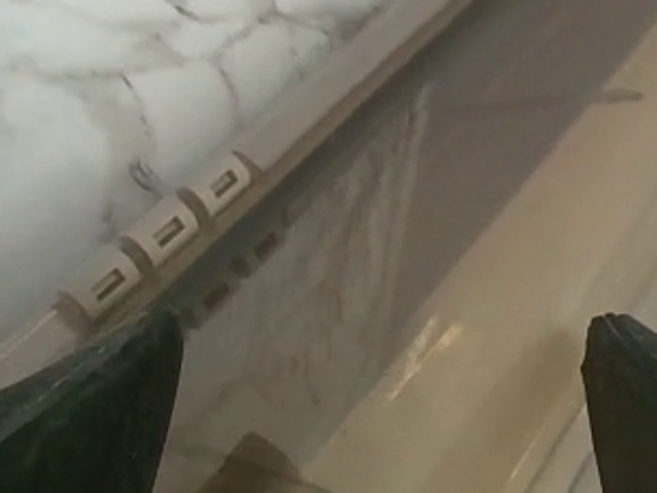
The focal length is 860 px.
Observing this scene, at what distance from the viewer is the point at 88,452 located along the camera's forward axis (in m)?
0.110

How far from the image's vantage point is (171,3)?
34.2 cm

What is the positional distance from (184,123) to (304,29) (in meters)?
0.075

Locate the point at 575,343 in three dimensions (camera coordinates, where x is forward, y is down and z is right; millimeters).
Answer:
(186, 22, 55)

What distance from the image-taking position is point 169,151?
34.1cm

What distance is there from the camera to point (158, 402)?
0.454ft

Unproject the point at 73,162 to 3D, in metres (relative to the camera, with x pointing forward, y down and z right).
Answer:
(0.317, -0.030, -0.091)

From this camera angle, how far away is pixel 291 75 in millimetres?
376

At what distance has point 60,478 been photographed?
0.102 m

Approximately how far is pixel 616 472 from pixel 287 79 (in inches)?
11.05

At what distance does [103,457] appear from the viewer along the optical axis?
11.5 centimetres

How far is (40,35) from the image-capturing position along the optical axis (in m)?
0.311

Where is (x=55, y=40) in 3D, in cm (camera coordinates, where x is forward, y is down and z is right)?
(31.4, -7.4, -9.6)

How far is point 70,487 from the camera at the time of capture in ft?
0.345
